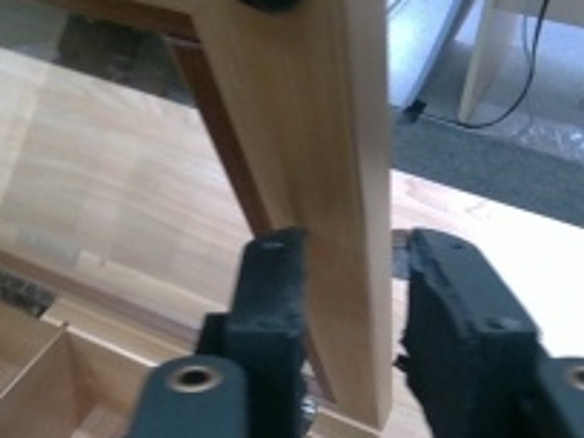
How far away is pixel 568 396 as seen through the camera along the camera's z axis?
65 millimetres

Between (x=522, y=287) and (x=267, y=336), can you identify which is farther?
(x=522, y=287)

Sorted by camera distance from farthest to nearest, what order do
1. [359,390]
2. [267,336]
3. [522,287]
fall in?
[522,287], [359,390], [267,336]

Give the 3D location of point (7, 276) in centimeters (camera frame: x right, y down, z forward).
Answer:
(-14.0, 2.8, 30.7)

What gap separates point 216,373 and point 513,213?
0.43 meters

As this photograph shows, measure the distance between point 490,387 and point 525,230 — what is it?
397 mm

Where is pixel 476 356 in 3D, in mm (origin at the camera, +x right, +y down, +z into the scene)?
(22, 16, 73)

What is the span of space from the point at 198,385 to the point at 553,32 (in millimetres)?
2370

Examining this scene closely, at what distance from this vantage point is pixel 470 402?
0.242 ft

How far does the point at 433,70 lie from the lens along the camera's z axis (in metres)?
1.79

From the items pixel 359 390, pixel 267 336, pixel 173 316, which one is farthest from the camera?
pixel 173 316

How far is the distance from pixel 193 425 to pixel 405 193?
16.79 inches

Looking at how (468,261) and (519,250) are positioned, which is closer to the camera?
(468,261)

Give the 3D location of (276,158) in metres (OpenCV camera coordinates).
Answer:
(-0.003, -0.010, 0.107)

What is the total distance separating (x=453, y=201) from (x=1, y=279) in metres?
0.31

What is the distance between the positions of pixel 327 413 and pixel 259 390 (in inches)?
7.29

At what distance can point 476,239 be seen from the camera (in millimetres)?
436

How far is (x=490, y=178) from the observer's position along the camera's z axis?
5.071 ft

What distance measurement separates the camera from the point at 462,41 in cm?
193.6

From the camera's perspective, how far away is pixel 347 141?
94mm

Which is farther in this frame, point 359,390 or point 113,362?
point 113,362

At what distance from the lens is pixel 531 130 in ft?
5.59

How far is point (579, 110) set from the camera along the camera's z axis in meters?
1.79
